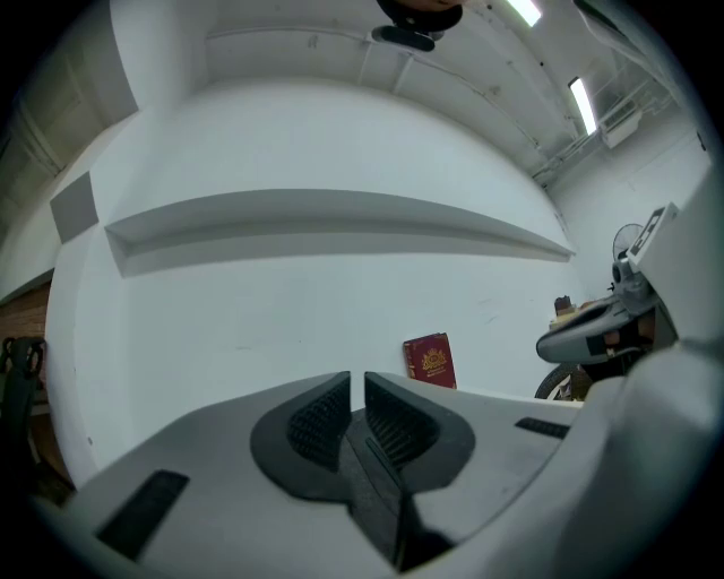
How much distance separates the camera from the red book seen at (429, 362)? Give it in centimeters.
Close to 55.3 cm.
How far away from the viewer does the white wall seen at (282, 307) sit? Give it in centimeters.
51.5 cm.
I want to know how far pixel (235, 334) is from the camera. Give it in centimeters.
Around 45.0 cm.
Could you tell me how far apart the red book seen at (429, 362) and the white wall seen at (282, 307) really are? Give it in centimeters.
I'd say 53.2 cm.
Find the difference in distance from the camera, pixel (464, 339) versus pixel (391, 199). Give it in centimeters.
That's about 9.4 cm.
